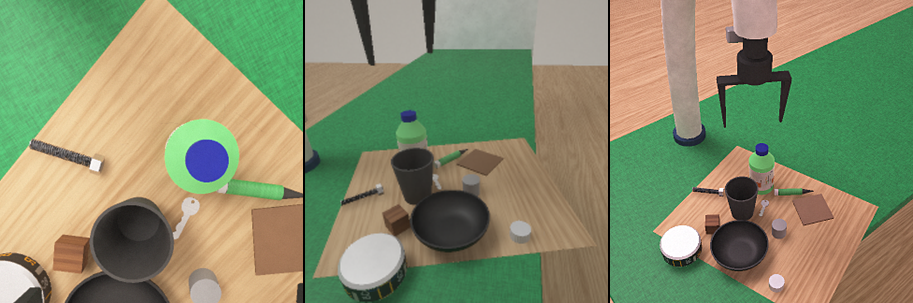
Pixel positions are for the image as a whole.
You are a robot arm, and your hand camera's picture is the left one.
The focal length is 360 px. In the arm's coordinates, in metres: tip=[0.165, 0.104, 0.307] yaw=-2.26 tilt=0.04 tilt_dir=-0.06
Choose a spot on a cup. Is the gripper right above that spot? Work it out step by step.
Cup: at (132, 240)
Where the gripper would land: (167, 195)
Error right in the picture ~ -0.039 m
Error up in the picture ~ -0.049 m
Picture right, in the arm's axes = (cos(yaw), sin(yaw)) = (cos(-2.26), sin(-2.26)) = (-0.636, -0.772)
Picture up, in the arm's axes = (-sin(yaw), cos(yaw)) = (0.772, -0.636)
Move = error right * picture right + error up * picture up = -0.039 * (-0.636, -0.772) + (-0.049) * (0.772, -0.636) = (-0.013, 0.061) m
Target = tip + move = (0.165, 0.104) + (-0.013, 0.061) = (0.152, 0.165) m
Length of the move = sqrt((-0.013)**2 + 0.061**2) = 0.062 m
Lined up (within 0.02 m)? 0.062 >= 0.02, so no
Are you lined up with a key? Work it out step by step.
Key: at (188, 211)
Where the gripper would land: (167, 195)
Error right in the picture ~ 0.022 m
Error up in the picture ~ -0.018 m
Picture right, in the arm's axes = (cos(yaw), sin(yaw)) = (cos(-2.26), sin(-2.26)) = (-0.636, -0.772)
Picture up, in the arm's axes = (-sin(yaw), cos(yaw)) = (0.772, -0.636)
Move = error right * picture right + error up * picture up = 0.022 * (-0.636, -0.772) + (-0.018) * (0.772, -0.636) = (-0.028, -0.006) m
Target = tip + move = (0.165, 0.104) + (-0.028, -0.006) = (0.137, 0.098) m
Length of the move = sqrt((-0.028)**2 + (-0.006)**2) = 0.029 m
Lined up (within 0.02 m)? 0.029 >= 0.02, so no
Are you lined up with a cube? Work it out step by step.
Cube: at (70, 253)
Where the gripper would land: (167, 195)
Error right in the picture ~ -0.100 m
Error up in the picture ~ -0.054 m
Picture right, in the arm's axes = (cos(yaw), sin(yaw)) = (cos(-2.26), sin(-2.26)) = (-0.636, -0.772)
Picture up, in the arm's axes = (-sin(yaw), cos(yaw)) = (0.772, -0.636)
Move = error right * picture right + error up * picture up = -0.100 * (-0.636, -0.772) + (-0.054) * (0.772, -0.636) = (0.022, 0.112) m
Target = tip + move = (0.165, 0.104) + (0.022, 0.112) = (0.187, 0.216) m
Length of the move = sqrt(0.022**2 + 0.112**2) = 0.114 m
Lined up (within 0.02 m)? 0.114 >= 0.02, so no
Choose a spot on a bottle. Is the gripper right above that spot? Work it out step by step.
Bottle: at (201, 156)
Where the gripper would land: (167, 195)
Error right in the picture ~ 0.024 m
Error up in the picture ~ 0.050 m
Picture right, in the arm's axes = (cos(yaw), sin(yaw)) = (cos(-2.26), sin(-2.26)) = (-0.636, -0.772)
Picture up, in the arm's axes = (-sin(yaw), cos(yaw)) = (0.772, -0.636)
Move = error right * picture right + error up * picture up = 0.024 * (-0.636, -0.772) + 0.050 * (0.772, -0.636) = (0.023, -0.050) m
Target = tip + move = (0.165, 0.104) + (0.023, -0.050) = (0.188, 0.054) m
Length of the move = sqrt(0.023**2 + (-0.050)**2) = 0.055 m
Lined up (within 0.02 m)? 0.055 >= 0.02, so no
